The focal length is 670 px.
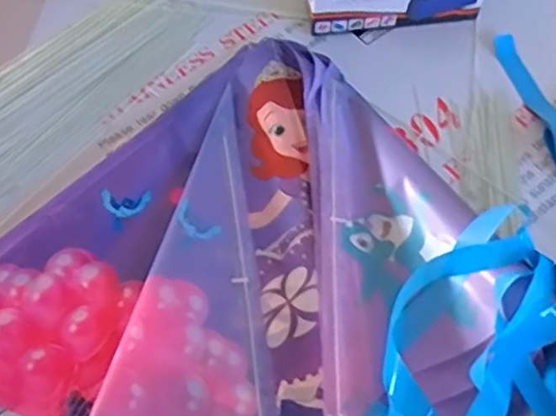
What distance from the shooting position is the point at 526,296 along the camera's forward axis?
1.854 feet

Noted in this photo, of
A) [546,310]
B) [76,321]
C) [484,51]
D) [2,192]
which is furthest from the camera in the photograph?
[484,51]

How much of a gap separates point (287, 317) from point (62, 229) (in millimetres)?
254

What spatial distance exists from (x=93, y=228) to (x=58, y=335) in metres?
0.117

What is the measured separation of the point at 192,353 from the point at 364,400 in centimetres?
16.3

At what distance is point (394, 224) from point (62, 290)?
34.4 centimetres

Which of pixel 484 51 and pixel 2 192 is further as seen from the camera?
pixel 484 51

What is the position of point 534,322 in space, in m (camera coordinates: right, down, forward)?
(0.209, 0.093, 0.563)

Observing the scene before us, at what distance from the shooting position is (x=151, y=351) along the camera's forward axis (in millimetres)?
637

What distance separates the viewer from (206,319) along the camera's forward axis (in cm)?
65.6

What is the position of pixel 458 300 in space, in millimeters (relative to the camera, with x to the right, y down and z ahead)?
(164, 84, 624)

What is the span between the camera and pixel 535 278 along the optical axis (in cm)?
57.1

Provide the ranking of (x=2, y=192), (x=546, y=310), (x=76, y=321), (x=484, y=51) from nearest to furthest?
(x=546, y=310)
(x=76, y=321)
(x=2, y=192)
(x=484, y=51)

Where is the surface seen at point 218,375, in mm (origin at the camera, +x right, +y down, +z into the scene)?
(-56, 156, 632)

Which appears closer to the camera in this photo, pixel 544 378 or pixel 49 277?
pixel 544 378

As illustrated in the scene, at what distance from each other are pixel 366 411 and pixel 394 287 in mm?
120

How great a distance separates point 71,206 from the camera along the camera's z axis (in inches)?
28.04

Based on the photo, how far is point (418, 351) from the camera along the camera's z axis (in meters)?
0.631

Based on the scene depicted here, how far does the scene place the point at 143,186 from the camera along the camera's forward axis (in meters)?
0.729

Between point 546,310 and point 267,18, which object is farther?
point 267,18

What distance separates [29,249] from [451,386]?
436 mm

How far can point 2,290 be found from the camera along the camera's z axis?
0.675m

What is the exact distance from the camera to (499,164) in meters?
0.744
